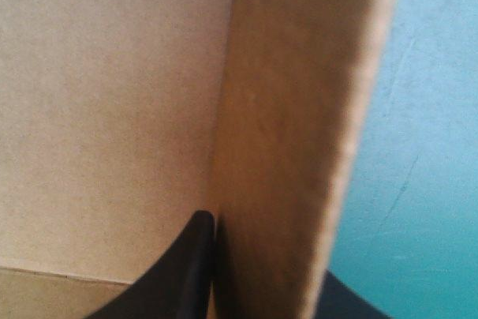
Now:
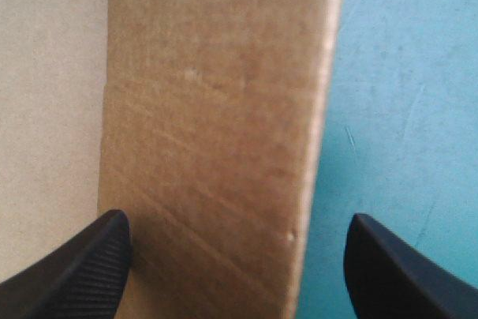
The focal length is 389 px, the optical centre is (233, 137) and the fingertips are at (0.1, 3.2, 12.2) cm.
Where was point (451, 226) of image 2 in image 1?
[432, 180]
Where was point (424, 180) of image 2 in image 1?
[408, 136]
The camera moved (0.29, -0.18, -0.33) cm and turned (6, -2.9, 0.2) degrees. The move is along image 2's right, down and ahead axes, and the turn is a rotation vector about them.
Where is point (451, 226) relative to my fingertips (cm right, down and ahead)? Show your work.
Match in image 1: (432, 180)
Lens distortion: small
With the camera's turn undone = (432, 180) rotated by (-6, 2.9, -0.2) degrees = (462, 223)
Disparity in x = 462 - 451 = 11 px
Pixels from centre = 462 - 233 = 229 px
Depth = (focal length × move right - pixels from centre × move ahead) / disparity = (389 × 0.29 - 229 × (-0.33)) / 11 = (112.81 - (-75.57)) / 11 = 188.38 / 11 = 17.1 cm
Right of the camera = (x - centre x) × depth / focal length = (451 - 233) × 17.1 / 389 = 9.6 cm
Down from the camera = (y - centre y) × depth / focal length = (226 - 137) × 17.1 / 389 = 3.9 cm
Offset = (right, down, depth) - fingertips = (9.6, 3.9, 17.1) - (0.1, 3.2, 12.2) = (9.5, 0.7, 4.9) cm
Between the fingers? no
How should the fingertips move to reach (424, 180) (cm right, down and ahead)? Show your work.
Match in image 1: (408, 136)
Lens distortion: small
With the camera's turn undone = (408, 136) rotated by (-6, 2.9, -0.2) degrees = (433, 177)
Disparity in x = 433 - 424 = 9 px, too small to triangulate
Depth by eye ≈ 17.3 cm
Right of the camera = (x - centre x) × depth / focal length = (424 - 233) × 17.3 / 389 = 8.5 cm
Down from the camera = (y - centre y) × depth / focal length = (180 - 137) × 17.3 / 389 = 1.9 cm
Offset = (right, down, depth) - fingertips = (8.5, 1.9, 17.3) - (0.1, 3.2, 12.2) = (8.4, -1.3, 5.1) cm
Between the fingers? no
